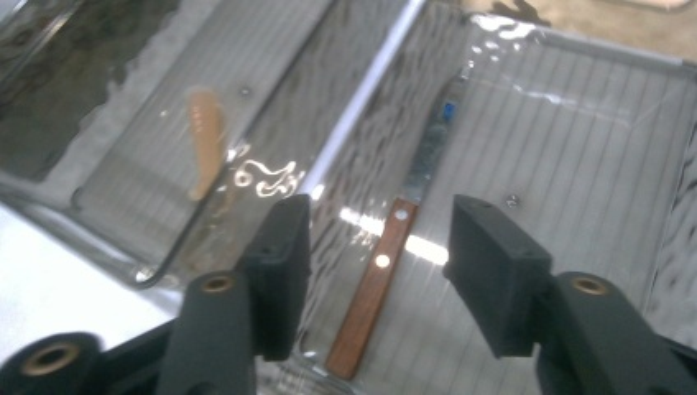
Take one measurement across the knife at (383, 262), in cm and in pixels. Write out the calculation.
True span ≈ 19.8 cm
Edge pixels: (337, 376), (461, 76)
Span in pixels = √((461 − 337)² + (376 − 76)²) = 325 px
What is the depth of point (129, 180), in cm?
25.0
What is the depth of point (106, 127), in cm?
25.5
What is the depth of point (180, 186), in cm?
24.1
